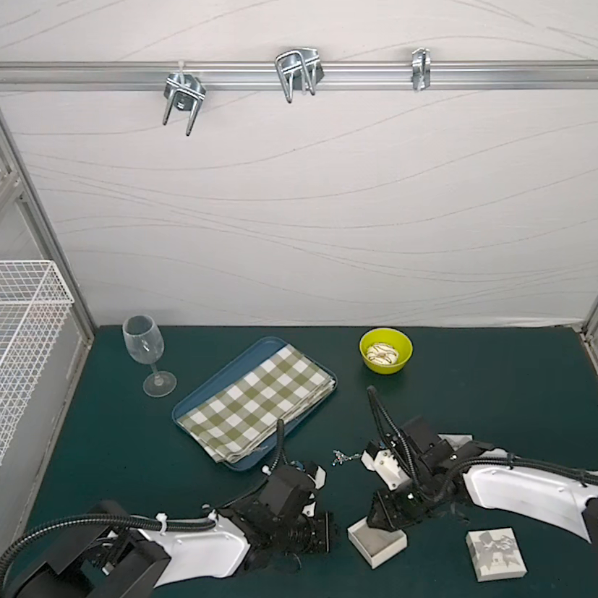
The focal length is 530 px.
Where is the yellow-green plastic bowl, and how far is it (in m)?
(401, 342), 1.162 m
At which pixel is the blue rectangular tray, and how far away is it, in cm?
(229, 377), 114.1 cm
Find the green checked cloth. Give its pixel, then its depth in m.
(245, 415), 1.077 m
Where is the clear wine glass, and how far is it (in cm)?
(142, 338), 99.7 cm
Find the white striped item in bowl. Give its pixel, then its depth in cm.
(382, 353), 115.3 cm
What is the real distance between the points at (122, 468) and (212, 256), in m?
0.46
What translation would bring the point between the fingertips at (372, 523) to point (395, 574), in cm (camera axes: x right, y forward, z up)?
3.6, -2.5, -7.9
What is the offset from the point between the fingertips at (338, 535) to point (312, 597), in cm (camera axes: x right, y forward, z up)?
-4.4, -5.2, -8.5
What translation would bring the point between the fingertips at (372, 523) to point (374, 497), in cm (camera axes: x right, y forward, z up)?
-0.4, -9.3, 6.6
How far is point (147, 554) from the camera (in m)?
0.47
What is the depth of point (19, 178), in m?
0.94
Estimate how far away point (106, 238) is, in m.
1.07
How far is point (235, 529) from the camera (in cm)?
66.7
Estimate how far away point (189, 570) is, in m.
0.56
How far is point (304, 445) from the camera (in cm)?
106.9
